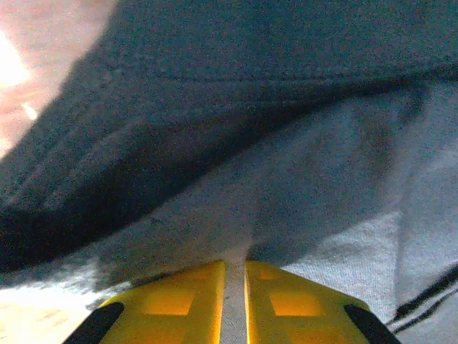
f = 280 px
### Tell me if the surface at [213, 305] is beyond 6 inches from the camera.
no

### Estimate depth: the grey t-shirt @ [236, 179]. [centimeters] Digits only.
7.7

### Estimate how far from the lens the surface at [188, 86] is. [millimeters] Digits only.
64

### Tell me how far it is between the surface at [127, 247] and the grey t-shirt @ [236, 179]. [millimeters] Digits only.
34

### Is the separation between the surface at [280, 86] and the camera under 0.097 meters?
yes

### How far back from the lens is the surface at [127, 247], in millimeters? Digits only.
73

